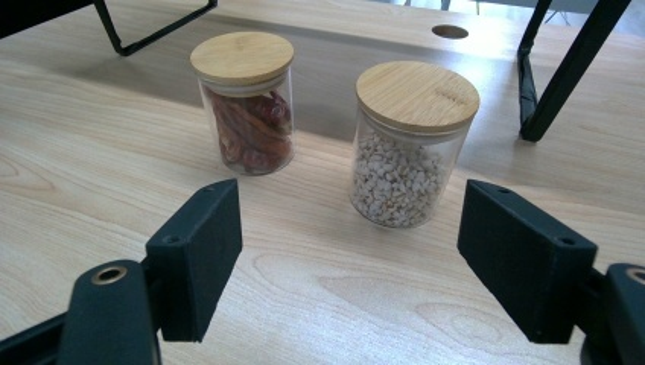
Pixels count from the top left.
Which side of the bean jar at (411, 143), right or left from the camera's view, can a gripper come in from sideways with no risk of bumping the chili jar at (248, 104)?
right
Going to the bean jar at (411, 143) after the chili jar at (248, 104), would the gripper head right or left?
right
